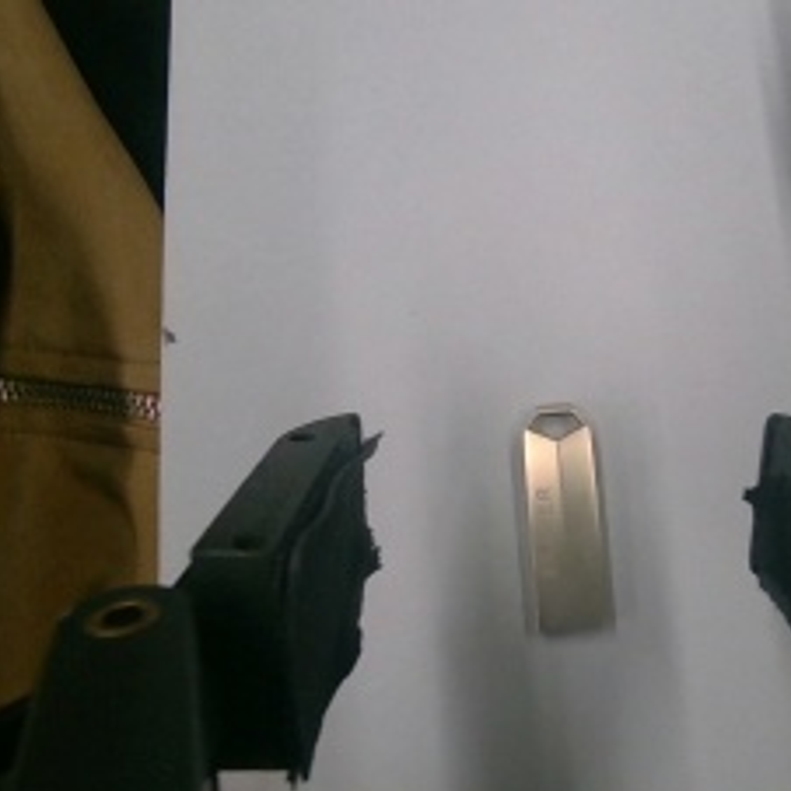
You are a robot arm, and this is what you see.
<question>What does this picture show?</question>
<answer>A silver USB flash drive lies on a plain white surface between the black jaws of a gripper, with brown fabric and a zipper at the left.</answer>
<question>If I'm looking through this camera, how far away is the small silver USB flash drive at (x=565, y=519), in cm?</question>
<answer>13.0</answer>
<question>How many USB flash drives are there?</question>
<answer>There is one USB flash drive.</answer>
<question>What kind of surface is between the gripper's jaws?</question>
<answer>It is a plain white, flat surface.</answer>
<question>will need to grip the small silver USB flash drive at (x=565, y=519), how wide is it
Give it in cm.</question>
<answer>1.3</answer>
